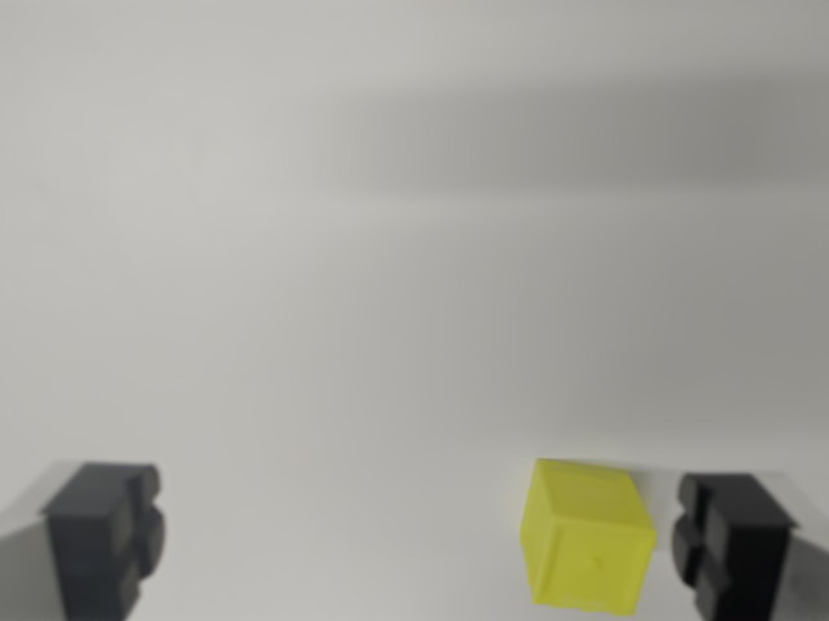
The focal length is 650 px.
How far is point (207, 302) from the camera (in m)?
0.355
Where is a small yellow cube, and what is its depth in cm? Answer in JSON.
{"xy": [588, 533], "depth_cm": 32.8}
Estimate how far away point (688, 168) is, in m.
0.324
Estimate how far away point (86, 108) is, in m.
0.327
